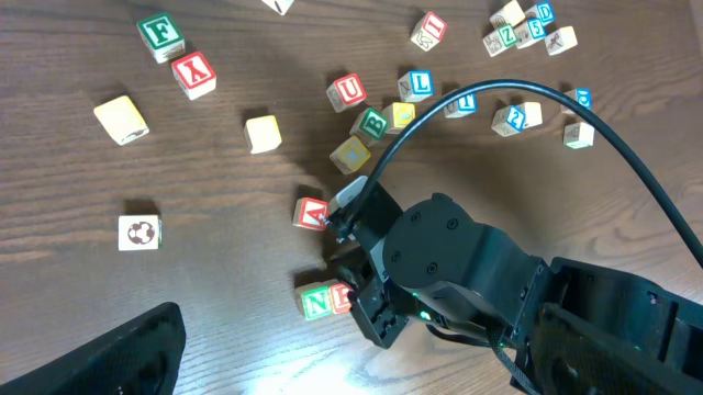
With respect to the fingers, the blue-faced cube at pixel 415,87 is located on the right.
The lateral move that lines the hand up with the yellow cube at pixel 349,155 is 0.5 cm left.
Measured in the wrist cam image, the blue-faced cube at pixel 415,87's vertical distance from the end effector's aim line is 0.2 cm up.
The along-axis distance from the fingertips to the yellow cube at pixel 349,155 works out to 30.6 cm.
